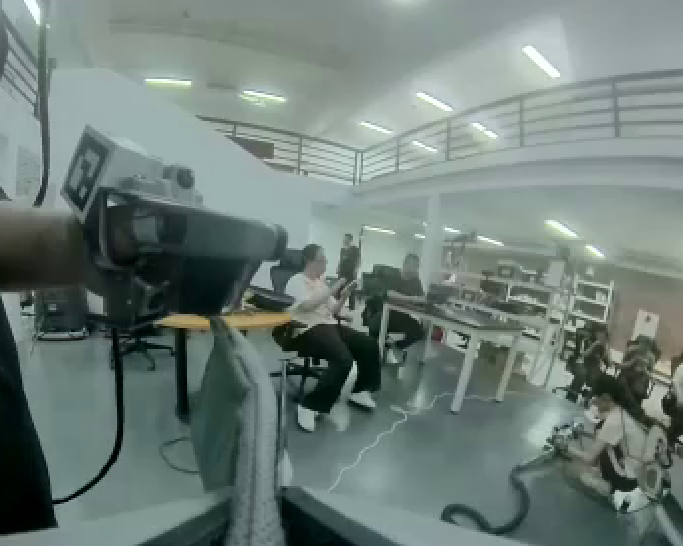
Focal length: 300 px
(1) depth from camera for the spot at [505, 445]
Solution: 6.2 ft
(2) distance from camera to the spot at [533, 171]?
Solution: 12.0 ft
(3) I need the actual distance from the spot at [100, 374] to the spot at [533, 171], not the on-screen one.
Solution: 17.3 ft
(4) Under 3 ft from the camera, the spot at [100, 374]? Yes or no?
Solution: no
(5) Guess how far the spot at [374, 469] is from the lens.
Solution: 4.7 ft
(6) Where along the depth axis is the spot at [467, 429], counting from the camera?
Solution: 6.8 ft
